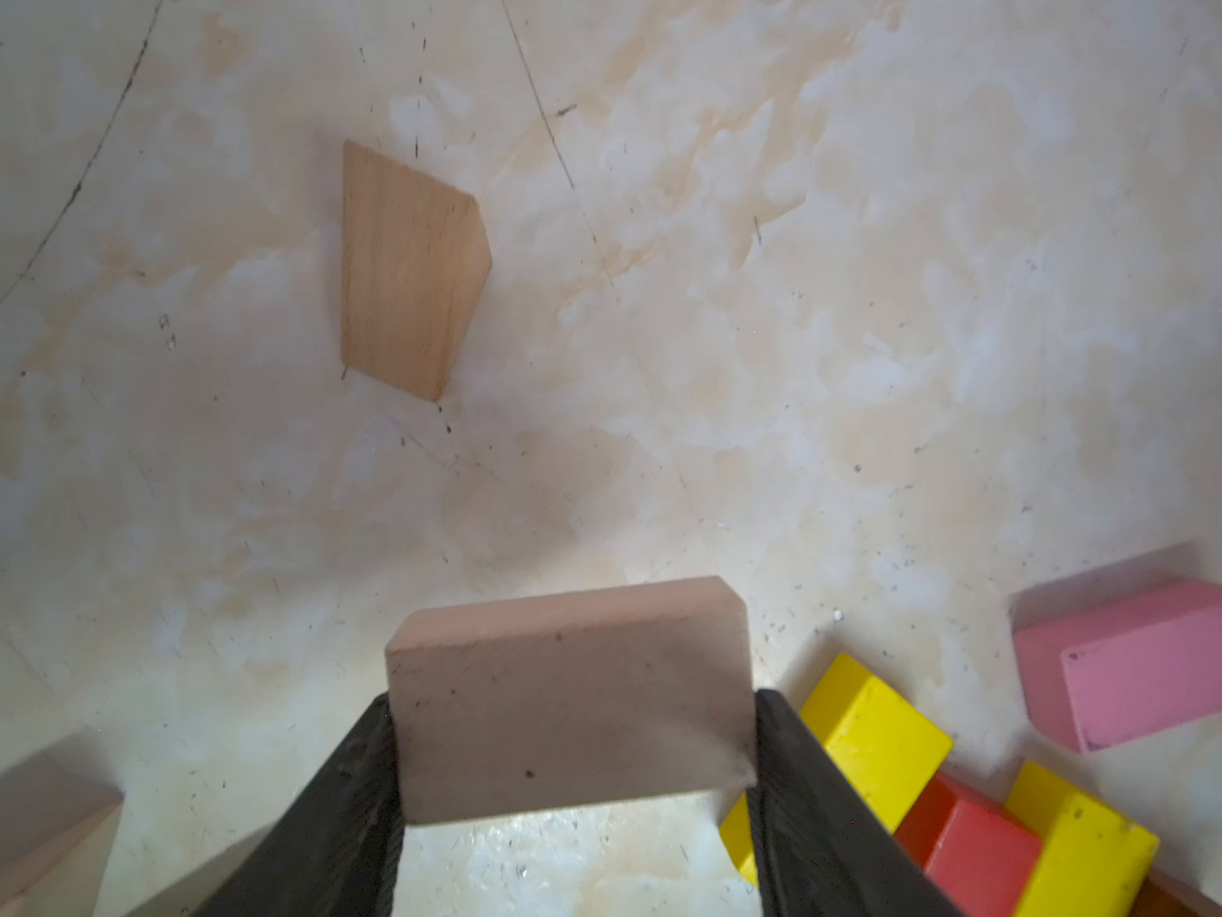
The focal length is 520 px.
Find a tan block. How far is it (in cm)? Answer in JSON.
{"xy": [580, 697], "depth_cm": 8.5}
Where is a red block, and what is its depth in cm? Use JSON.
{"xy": [971, 847], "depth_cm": 14.0}
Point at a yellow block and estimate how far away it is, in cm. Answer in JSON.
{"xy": [1095, 847], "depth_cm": 14.3}
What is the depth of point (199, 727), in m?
0.140
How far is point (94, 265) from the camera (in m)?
0.137
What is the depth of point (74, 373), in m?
0.137
